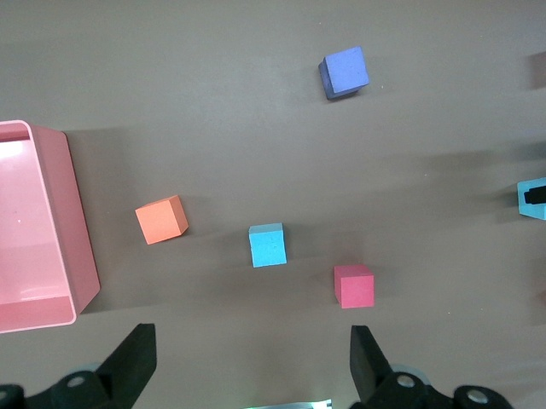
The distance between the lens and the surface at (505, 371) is 69.4cm.
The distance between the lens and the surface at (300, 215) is 61.5cm.
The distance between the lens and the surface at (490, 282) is 65.6cm.
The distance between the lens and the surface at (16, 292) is 61.5cm.
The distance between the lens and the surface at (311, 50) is 56.4cm.
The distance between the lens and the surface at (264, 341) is 65.9cm.
